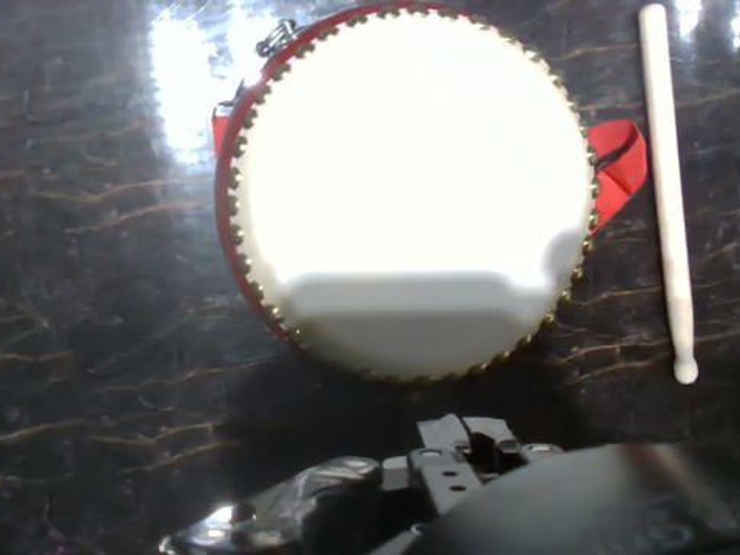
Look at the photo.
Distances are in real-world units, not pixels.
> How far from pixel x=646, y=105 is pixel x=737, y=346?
0.165 meters
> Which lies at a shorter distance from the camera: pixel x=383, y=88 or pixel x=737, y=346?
It looks like pixel x=383, y=88 is nearer.
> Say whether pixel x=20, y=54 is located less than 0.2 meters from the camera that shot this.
nope
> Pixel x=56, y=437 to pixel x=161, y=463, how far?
About 0.063 meters.
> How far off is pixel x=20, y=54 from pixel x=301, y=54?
Looks like 0.183 meters.
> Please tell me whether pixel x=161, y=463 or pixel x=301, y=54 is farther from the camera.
Pixel x=161, y=463 sits farther back.
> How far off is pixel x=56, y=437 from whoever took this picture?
About 0.408 meters.
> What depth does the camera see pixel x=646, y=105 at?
Its depth is about 0.426 meters.
